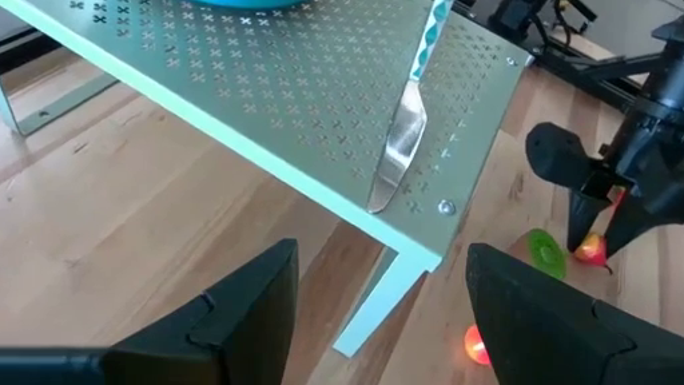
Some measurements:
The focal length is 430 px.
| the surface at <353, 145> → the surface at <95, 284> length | 20.7 cm |
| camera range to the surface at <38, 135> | 34.9 cm |
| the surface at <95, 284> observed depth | 29.3 cm |
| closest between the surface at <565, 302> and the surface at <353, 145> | the surface at <565, 302> |
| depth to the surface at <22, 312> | 27.1 cm |
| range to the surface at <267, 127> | 21.3 cm |
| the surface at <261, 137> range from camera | 20.8 cm |
